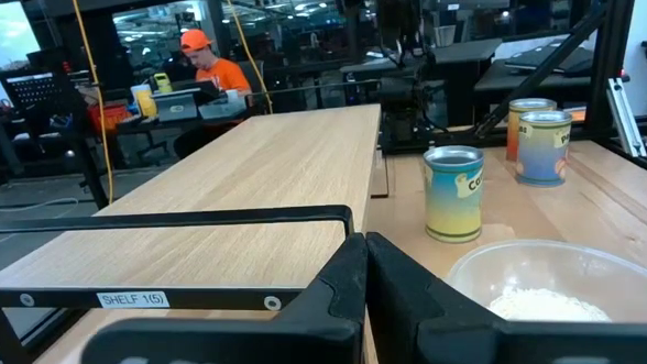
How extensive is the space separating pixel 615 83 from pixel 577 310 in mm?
530

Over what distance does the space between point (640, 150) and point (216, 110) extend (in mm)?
1914

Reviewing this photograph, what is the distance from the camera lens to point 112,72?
3403mm

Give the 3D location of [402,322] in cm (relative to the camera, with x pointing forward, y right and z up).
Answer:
(6.6, 1.5, -2.6)

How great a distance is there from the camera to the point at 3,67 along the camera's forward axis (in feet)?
6.038

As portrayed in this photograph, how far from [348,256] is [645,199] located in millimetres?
551

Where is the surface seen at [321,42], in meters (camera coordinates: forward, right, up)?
(3.373, -0.015, 1.323)

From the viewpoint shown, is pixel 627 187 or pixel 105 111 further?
pixel 105 111

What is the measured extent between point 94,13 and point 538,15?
419.2 cm

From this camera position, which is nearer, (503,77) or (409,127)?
(409,127)

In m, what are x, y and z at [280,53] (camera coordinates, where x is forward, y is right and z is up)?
(3.409, -0.415, 1.230)

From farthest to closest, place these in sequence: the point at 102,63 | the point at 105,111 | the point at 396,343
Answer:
the point at 102,63
the point at 105,111
the point at 396,343

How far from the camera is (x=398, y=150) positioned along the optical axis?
738 millimetres

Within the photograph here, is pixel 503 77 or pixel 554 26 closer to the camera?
pixel 503 77

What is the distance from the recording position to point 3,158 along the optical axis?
347.5 cm

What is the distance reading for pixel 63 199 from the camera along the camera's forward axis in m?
3.075

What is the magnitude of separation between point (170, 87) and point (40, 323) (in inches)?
76.71

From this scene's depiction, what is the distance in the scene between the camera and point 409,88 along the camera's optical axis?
0.674 metres

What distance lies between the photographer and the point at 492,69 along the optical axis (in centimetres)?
119.8

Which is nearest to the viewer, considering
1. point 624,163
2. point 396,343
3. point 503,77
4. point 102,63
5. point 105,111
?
point 396,343

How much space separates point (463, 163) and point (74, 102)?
6.940ft

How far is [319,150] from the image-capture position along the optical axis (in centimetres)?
33.6

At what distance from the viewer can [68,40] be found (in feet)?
10.381
